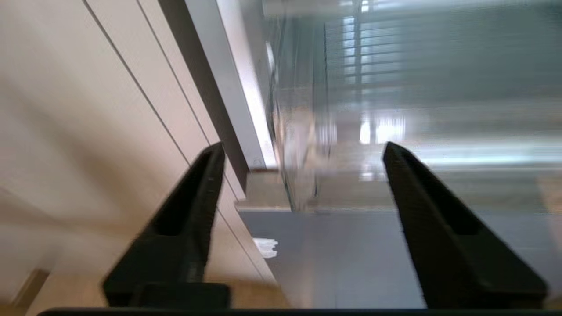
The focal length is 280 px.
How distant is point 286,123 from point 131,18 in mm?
182

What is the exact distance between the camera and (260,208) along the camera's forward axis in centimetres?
36.6

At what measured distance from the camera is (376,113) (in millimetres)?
331

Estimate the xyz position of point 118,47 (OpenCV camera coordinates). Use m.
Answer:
(-0.154, -0.103, 0.270)

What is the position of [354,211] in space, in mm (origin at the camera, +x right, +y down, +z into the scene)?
(93, 71, 351)

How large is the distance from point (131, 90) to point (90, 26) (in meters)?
0.07

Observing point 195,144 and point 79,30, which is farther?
point 195,144

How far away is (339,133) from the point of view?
1.164 feet

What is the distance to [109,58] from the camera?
0.28m

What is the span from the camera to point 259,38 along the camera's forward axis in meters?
0.26

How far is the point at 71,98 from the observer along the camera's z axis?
1.093 ft

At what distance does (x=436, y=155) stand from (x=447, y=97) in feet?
0.26

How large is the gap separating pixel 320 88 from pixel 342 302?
0.57m

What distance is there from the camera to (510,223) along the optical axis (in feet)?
1.10

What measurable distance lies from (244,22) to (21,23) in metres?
0.21

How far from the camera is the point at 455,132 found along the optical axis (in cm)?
33.2

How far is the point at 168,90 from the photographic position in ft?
1.02

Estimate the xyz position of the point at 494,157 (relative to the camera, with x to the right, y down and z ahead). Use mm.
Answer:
(265, 4, 344)

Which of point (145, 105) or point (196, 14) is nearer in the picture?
point (196, 14)

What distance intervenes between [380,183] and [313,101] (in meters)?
0.15

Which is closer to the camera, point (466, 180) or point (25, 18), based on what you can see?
point (25, 18)
